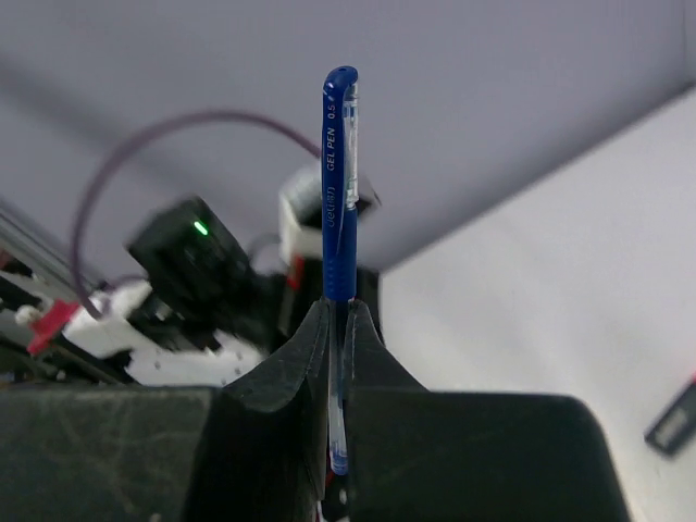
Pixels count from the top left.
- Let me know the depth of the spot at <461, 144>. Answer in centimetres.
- around 68.8 cm
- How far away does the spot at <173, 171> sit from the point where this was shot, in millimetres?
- around 604 mm
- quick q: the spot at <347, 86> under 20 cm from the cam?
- yes
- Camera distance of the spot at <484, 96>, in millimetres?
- around 655 mm
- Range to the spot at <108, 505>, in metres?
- around 0.029 m
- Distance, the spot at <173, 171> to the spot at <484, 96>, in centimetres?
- around 47.7 cm
